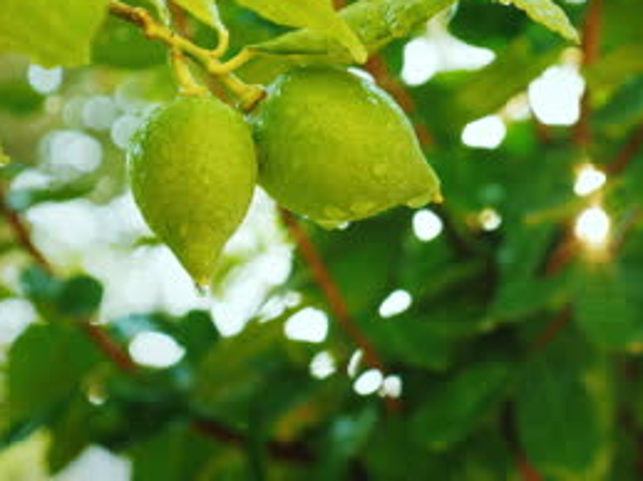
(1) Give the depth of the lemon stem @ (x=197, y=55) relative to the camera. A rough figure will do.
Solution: Estimated at 20 inches.
